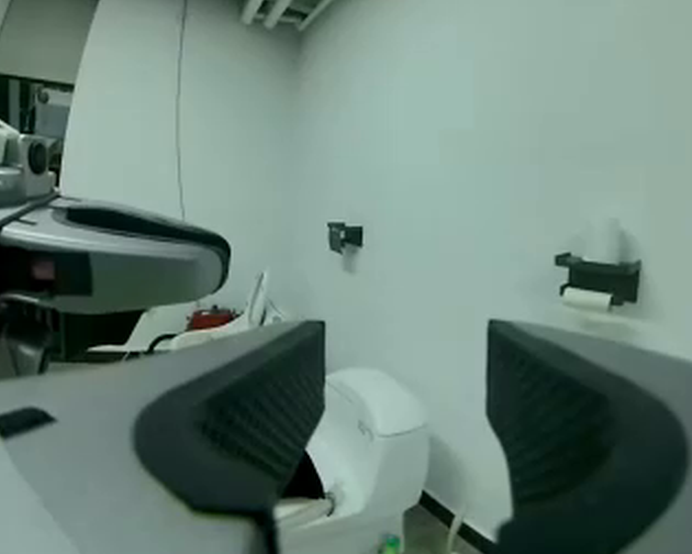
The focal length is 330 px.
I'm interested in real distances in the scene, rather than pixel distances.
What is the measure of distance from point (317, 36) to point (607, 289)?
2244 mm

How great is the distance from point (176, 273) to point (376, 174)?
1.277 meters

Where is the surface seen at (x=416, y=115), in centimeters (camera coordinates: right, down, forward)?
(25.1, -58.4, 109.5)

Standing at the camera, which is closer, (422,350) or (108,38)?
(422,350)

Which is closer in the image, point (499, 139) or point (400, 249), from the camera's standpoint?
point (499, 139)

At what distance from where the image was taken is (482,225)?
0.902 m

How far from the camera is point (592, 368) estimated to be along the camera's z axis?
0.245 ft

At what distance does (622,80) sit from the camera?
47.5cm

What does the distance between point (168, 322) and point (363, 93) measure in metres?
1.840

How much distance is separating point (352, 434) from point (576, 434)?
1.007 meters

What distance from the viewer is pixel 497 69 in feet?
2.486

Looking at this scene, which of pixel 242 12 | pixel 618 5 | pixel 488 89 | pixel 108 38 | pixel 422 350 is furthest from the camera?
pixel 242 12

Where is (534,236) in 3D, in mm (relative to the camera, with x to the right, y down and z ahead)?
(473, -80, 758)

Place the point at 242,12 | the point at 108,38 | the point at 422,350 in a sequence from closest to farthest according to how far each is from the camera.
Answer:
the point at 422,350, the point at 108,38, the point at 242,12

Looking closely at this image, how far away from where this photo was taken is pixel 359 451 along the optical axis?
94.6cm

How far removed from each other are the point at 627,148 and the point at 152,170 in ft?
7.742

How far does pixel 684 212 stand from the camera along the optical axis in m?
0.443

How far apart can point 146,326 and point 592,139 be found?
2.453m

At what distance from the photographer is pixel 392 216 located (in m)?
1.276

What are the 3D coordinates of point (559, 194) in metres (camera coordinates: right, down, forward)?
(0.509, -0.170, 0.678)

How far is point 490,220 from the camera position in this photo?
871 mm

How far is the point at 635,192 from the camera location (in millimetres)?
520

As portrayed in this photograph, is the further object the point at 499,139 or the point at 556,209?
the point at 499,139
